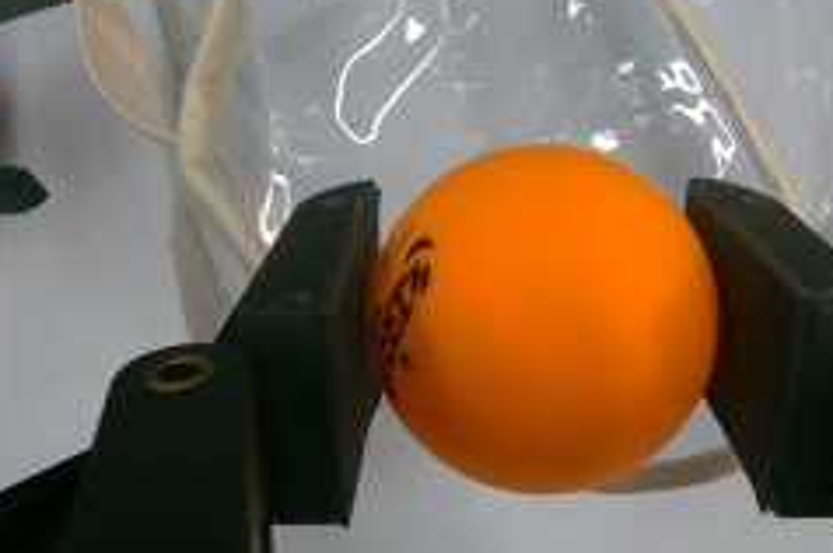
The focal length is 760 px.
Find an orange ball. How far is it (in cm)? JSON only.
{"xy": [544, 288], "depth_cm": 8.4}
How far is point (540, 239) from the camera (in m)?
0.086
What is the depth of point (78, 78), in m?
0.386
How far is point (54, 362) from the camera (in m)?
0.335
